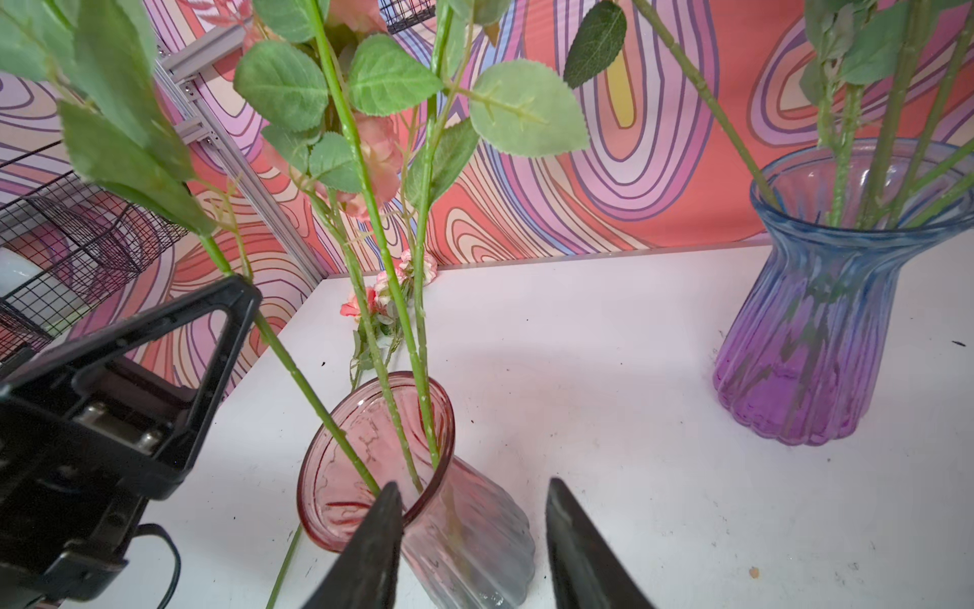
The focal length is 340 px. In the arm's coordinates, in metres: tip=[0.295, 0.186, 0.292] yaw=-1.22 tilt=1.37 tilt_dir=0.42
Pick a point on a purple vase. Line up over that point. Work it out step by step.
Purple vase: at (799, 356)
Going straight down, the gripper lands: below the image
Offset right in the image ≈ 0.211 m
Offset up in the image ≈ 0.134 m
Image right, in the arm's axes = (cos(yaw), sin(yaw)) = (cos(-1.22), sin(-1.22)) = (0.344, -0.939)
Image up, in the arm's axes = (-sin(yaw), cos(yaw)) = (0.939, 0.344)
Move = offset right × image right + offset up × image up = 0.211 × (0.344, -0.939) + 0.134 × (0.939, 0.344) = (0.198, -0.152) m
New position = tip + move = (0.295, 0.186) + (0.198, -0.152) = (0.493, 0.034) m
Length of the move = √(0.198² + (-0.152)²) = 0.250 m
Lined up already (within 0.02 m)? 0.250 ≥ 0.02, so no
